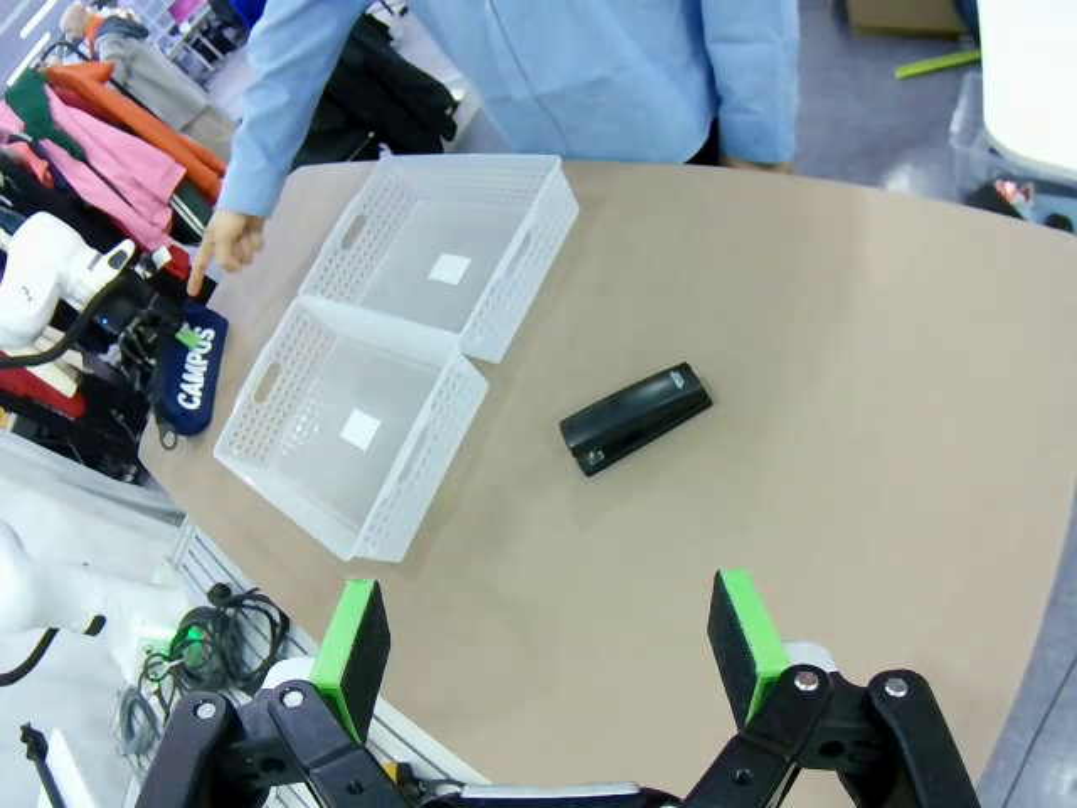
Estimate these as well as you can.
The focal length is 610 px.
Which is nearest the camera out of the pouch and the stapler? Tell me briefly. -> Should be the stapler.
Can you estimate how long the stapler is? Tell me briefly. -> Looks like 112 mm.
